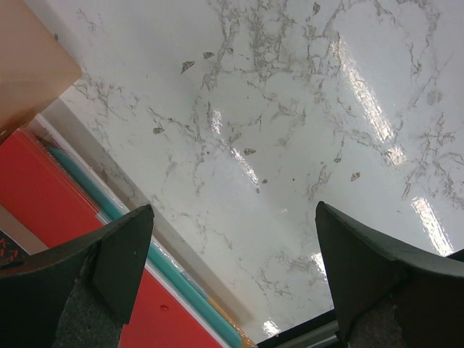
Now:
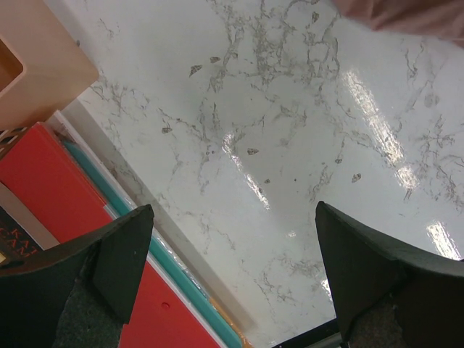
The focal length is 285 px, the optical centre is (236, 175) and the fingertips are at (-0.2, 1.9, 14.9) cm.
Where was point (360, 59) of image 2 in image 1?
[363, 54]
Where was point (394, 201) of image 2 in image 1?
[392, 199]
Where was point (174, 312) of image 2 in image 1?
[173, 314]
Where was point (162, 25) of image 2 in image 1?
[149, 16]
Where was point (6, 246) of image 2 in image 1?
out of view
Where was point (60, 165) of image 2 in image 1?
[46, 173]
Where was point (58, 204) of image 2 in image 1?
[45, 211]
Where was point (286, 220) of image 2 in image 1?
[284, 218]
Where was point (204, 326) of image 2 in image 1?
[204, 326]
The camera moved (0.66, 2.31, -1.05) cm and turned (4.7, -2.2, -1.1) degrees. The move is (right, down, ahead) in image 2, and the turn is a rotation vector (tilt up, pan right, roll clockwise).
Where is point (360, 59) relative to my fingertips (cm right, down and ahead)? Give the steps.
In image 1: (363, 54)
Lens distortion: small
Corrected for the turn = (363, 54) rotated by (-4.7, 2.2, 1.1) degrees = (374, 81)
Disparity in y = 81 - 59 = 22 px
Pixels from centre = 81 - 175 = -94 px
Depth = (focal length · move down - pixels from centre · move ahead) / disparity = (285 · 2.31 - (-94) · (-1.05)) / 22 = (658.35 - 98.7) / 22 = 559.65 / 22 = 25.4 cm
Right of the camera ≈ 11.2 cm
Down from the camera ≈ -10.4 cm
Offset = (right, down, depth) - fingertips = (11.2, -10.4, 25.4) - (-0.2, 1.9, 14.9) = (11.4, -12.3, 10.5) cm
Is that point where the fingertips would close? no
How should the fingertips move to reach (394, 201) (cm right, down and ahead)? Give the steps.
In image 1: (392, 199)
Lens distortion: small
Corrected for the turn = (392, 199) rotated by (-4.7, 2.2, 1.1) degrees = (408, 227)
Disparity in y = 227 - 201 = 26 px
Pixels from centre = 227 - 175 = 52 px
Depth = (focal length · move down - pixels from centre · move ahead) / disparity = (285 · 2.31 - 52 · (-1.05)) / 26 = (658.35 - (-54.6)) / 26 = 712.95 / 26 = 27.4 cm
Right of the camera = (x - centre x) · depth / focal length = (394 - 236) · 27.4 / 285 = 15.2 cm
Down from the camera = (y - centre y) · depth / focal length = (201 - 175) · 27.4 / 285 = 2.5 cm
Offset = (right, down, depth) - fingertips = (15.2, 2.5, 27.4) - (-0.2, 1.9, 14.9) = (15.4, 0.6, 12.5) cm
Is that point where the fingertips would close? no
